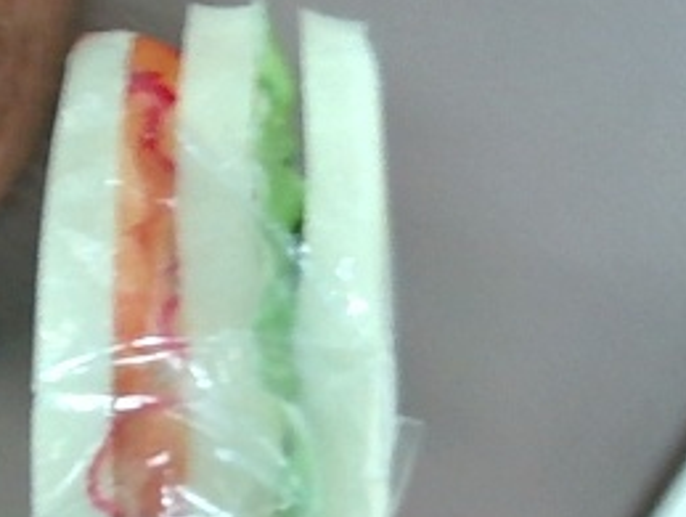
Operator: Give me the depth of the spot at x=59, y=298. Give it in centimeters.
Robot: Its depth is about 11.7 cm.
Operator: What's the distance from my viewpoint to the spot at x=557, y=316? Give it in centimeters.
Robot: Its depth is about 36.4 cm.
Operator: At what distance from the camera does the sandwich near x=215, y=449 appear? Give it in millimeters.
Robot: Looks like 112 mm.
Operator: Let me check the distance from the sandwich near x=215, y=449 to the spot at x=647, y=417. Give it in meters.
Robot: Best guess: 0.286 m.
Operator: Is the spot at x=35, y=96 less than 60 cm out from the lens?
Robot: yes
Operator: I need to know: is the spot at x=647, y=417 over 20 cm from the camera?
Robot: yes
